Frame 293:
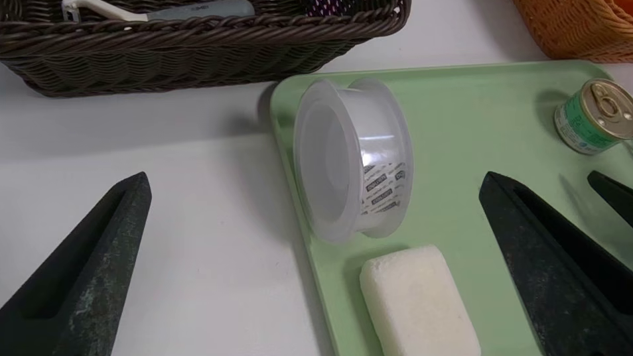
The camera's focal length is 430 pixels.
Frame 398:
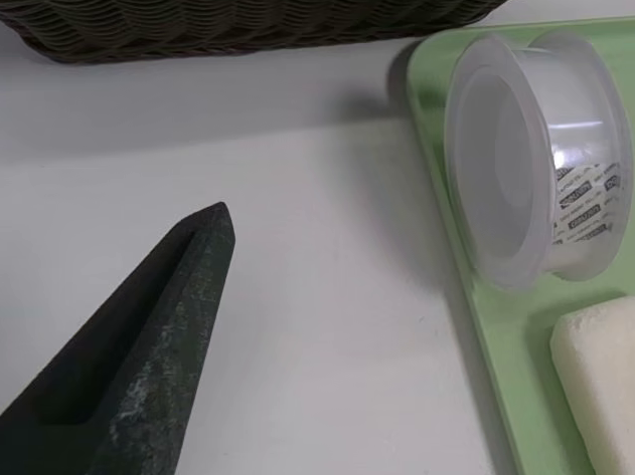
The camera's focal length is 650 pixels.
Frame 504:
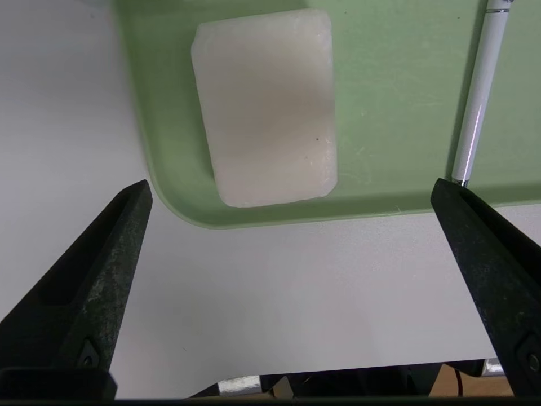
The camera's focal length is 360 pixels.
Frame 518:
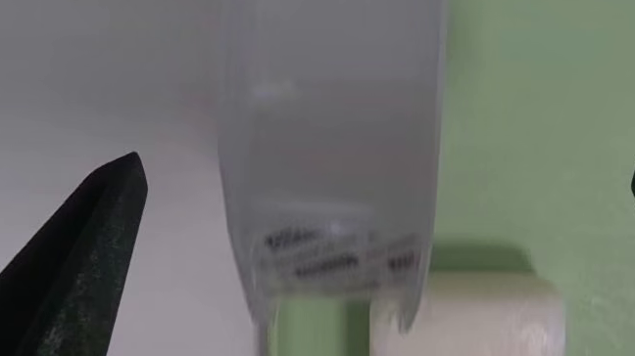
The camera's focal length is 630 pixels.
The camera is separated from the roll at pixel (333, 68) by 107mm.
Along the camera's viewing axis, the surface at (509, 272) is 207mm out.
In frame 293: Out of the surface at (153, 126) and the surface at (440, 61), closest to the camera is the surface at (153, 126).
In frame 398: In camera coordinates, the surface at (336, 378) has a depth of 284mm.
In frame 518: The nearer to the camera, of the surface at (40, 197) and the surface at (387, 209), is the surface at (387, 209).
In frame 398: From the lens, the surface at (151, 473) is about 85mm away.
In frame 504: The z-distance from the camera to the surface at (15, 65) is 175mm.
